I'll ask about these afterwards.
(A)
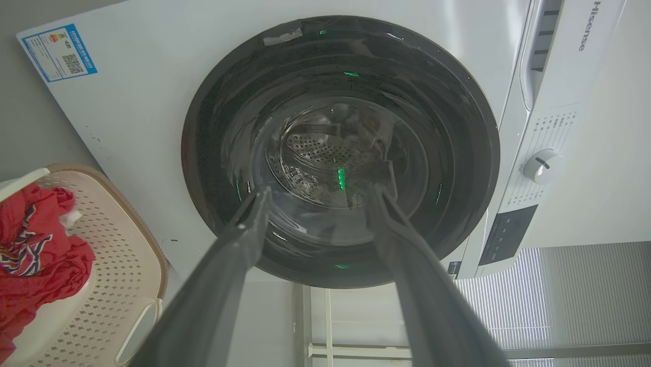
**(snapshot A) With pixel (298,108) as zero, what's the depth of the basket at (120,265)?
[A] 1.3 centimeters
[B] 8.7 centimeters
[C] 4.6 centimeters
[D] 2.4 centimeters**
[B]

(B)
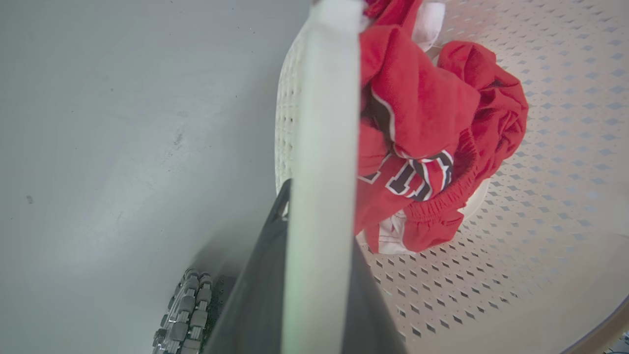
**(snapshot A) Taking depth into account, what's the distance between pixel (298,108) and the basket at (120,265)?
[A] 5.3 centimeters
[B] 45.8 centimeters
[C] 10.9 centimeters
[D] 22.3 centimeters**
[B]

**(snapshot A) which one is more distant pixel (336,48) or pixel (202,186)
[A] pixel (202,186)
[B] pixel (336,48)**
[A]

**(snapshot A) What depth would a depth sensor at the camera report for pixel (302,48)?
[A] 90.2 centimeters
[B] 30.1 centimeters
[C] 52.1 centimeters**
[B]

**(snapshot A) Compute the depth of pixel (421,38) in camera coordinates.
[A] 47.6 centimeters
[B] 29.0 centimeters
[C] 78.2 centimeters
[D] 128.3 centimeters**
[B]

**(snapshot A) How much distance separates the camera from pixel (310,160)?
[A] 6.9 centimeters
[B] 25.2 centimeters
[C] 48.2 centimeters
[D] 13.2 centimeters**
[C]

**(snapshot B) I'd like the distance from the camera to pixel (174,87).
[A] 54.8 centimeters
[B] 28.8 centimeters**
[B]

